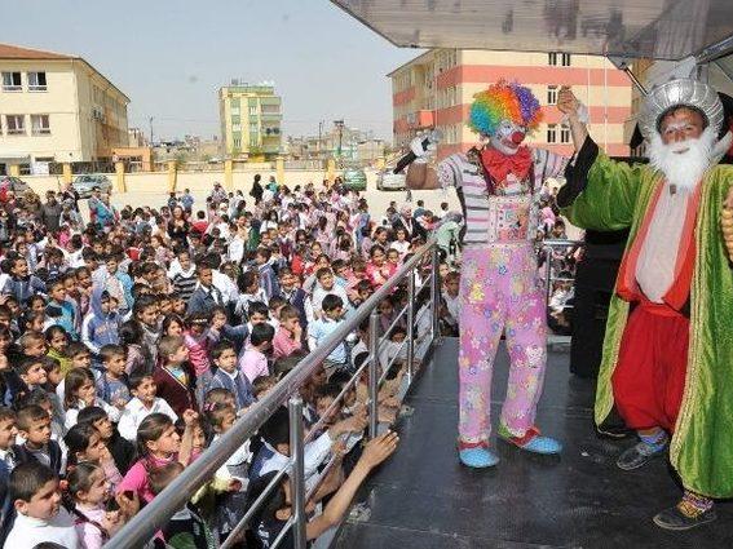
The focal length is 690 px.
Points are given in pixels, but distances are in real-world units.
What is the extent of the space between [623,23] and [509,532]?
284cm

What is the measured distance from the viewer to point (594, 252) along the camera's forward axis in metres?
4.39

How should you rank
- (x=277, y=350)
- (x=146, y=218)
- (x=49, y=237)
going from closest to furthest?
1. (x=277, y=350)
2. (x=49, y=237)
3. (x=146, y=218)

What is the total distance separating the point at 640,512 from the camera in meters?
2.78

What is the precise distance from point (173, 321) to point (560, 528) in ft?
12.8

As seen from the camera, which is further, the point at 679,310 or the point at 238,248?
the point at 238,248

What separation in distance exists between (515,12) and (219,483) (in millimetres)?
2884

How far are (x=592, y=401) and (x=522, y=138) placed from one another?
1.77m

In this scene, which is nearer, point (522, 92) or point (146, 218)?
point (522, 92)

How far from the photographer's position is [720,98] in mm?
2717

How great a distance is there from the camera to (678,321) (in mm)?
2752

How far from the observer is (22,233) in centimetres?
1104

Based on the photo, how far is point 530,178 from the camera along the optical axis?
9.90 feet

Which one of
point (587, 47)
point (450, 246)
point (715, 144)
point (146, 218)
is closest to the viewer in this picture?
point (715, 144)

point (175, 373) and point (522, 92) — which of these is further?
point (175, 373)

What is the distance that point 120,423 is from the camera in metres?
4.31

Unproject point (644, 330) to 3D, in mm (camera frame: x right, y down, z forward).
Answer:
(1157, 231, 2854)

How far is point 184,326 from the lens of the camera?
593cm

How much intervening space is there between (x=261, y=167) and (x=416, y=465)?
119ft

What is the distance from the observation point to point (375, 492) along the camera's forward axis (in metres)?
2.95

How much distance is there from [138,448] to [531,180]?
2480 millimetres

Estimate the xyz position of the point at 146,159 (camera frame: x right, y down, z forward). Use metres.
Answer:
(-15.78, -8.26, 49.48)

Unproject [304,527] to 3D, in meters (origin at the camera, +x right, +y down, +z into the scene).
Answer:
(-0.21, 0.85, 2.31)
